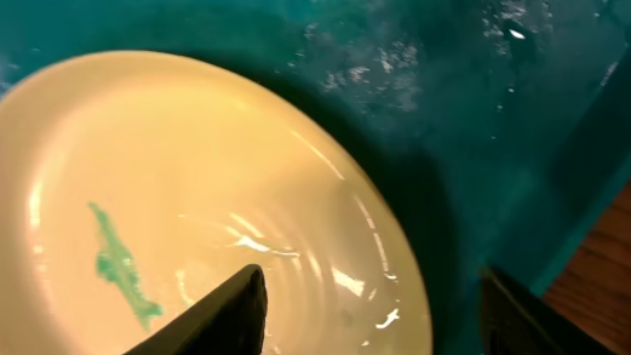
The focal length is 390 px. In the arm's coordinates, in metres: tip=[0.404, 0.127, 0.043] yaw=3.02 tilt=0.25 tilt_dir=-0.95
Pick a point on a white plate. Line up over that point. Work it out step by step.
White plate: at (144, 144)
Spot straight below the gripper: (393, 210)
Error right in the image ≈ -0.091 m
Error up in the image ≈ 0.021 m
Image right, in the arm's axes = (cos(yaw), sin(yaw)) = (cos(3.02), sin(3.02)) = (-0.993, 0.121)
Image up, in the arm's axes = (-sin(yaw), cos(yaw)) = (-0.121, -0.993)
Move = error right * image right + error up * image up = -0.091 * (-0.993, 0.121) + 0.021 * (-0.121, -0.993) = (0.088, -0.032) m
Goal = tip + move = (0.404, 0.127) + (0.088, -0.032) = (0.492, 0.095) m
Distance to move = sqrt(0.088^2 + (-0.032)^2) = 0.094 m
Lined up to begin with (within 0.02 m)? 0.094 >= 0.02, so no
